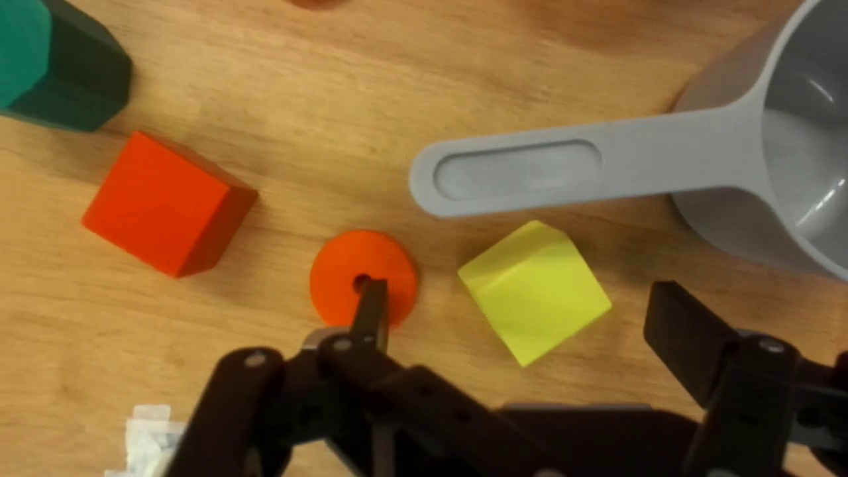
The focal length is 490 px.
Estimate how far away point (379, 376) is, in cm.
9.9
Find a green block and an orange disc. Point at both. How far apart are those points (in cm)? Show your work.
Green block: pixel (82, 77), depth ≈ 14.3 cm
Orange disc: pixel (338, 273), depth ≈ 16.2 cm
Difference in the image plane ≈ 9.3 cm
Depth difference = 16.2 - 14.3 = 1.9 cm
Distance = sqrt(difference in the image plane^2 + depth difference^2) = sqrt(9.3^2 + 1.9^2) = 9.5 cm
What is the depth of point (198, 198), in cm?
14.1
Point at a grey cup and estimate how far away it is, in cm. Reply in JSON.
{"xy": [726, 226], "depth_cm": 14.8}
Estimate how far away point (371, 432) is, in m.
0.099
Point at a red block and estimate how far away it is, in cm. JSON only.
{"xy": [159, 205], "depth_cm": 14.0}
